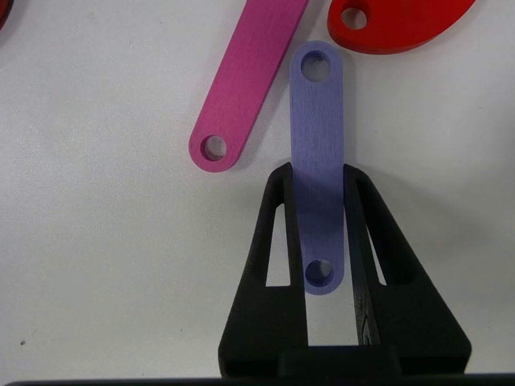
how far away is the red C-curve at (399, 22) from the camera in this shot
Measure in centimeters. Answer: 11.4 cm
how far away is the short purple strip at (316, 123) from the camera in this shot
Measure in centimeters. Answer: 11.2 cm
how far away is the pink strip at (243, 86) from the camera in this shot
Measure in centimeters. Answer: 11.7 cm
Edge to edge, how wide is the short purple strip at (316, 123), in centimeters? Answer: 1.7 cm
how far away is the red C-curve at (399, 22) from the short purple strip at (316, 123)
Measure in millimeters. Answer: 44 mm
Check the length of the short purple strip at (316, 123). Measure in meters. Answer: 0.086 m
